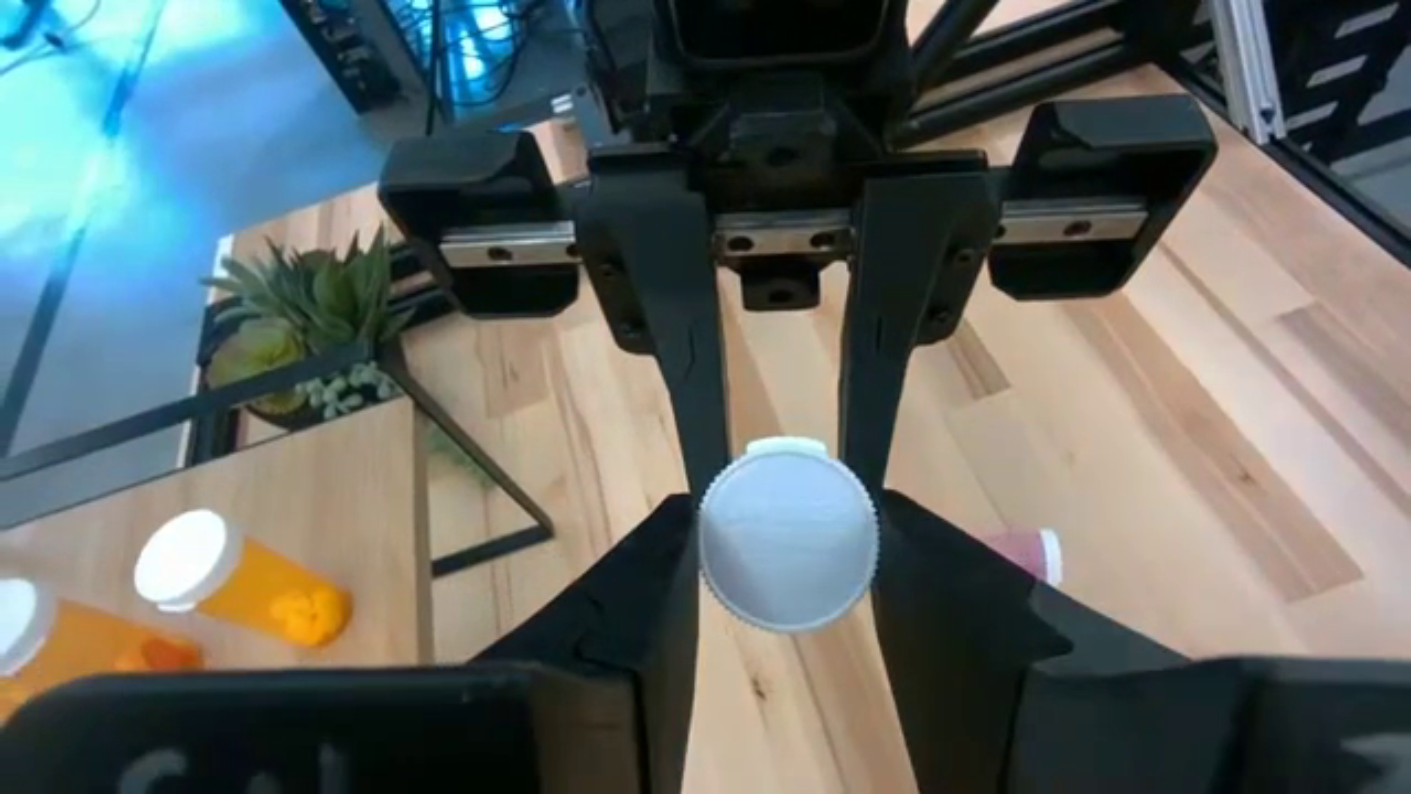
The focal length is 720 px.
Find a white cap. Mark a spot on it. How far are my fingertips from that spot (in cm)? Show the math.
Where the fingertips would meet: pixel (779, 529), depth ≈ 11.0 cm
White cap: pixel (785, 506), depth ≈ 9.9 cm
Ahead = object depth - fingertip depth = 9.9 - 11.0 = -1.1 cm
Right of the fingertips ≈ 0.0 cm
Down from the fingertips ≈ -0.5 cm
Total distance = √(ahead² + right² + down²) = √((-1.1)² + 0.0² + (-0.5)²) = 1.2 cm
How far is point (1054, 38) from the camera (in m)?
0.543
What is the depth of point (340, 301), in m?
0.419
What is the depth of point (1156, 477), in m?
0.364
